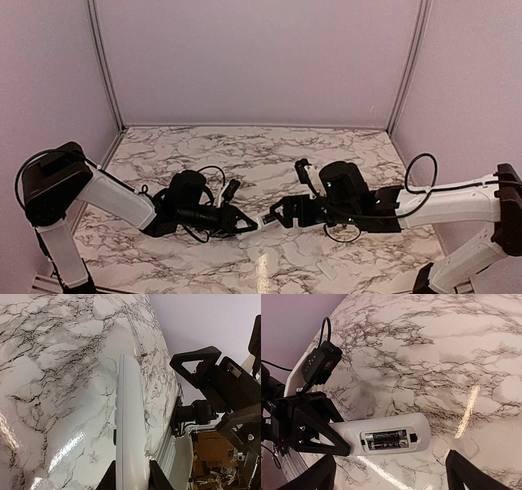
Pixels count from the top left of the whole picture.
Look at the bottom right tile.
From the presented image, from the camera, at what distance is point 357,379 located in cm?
30.8

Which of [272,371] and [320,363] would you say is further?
[272,371]

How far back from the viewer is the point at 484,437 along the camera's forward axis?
6.22 inches

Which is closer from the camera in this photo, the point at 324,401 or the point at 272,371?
the point at 324,401

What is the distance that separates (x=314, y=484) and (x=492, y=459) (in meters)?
0.206

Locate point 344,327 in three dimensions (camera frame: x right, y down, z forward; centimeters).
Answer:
(-15.2, -21.9, 43.9)

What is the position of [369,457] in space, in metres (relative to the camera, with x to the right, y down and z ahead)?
(-0.034, 0.116, 0.227)

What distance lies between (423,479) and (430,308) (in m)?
0.356

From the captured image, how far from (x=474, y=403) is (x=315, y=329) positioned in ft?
2.409

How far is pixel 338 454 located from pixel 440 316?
0.322 metres

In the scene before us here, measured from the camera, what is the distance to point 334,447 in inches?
5.89

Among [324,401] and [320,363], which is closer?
[320,363]

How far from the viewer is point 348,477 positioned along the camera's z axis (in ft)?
0.749

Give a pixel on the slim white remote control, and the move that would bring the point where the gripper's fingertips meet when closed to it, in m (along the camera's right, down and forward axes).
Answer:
(383, 437), offset (-0.007, -0.003, 0.048)

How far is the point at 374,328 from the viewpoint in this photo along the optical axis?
35.5 centimetres

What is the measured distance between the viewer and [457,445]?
17.2 cm

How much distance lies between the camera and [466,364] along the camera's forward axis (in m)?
0.208

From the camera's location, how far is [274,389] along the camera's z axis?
0.168 meters
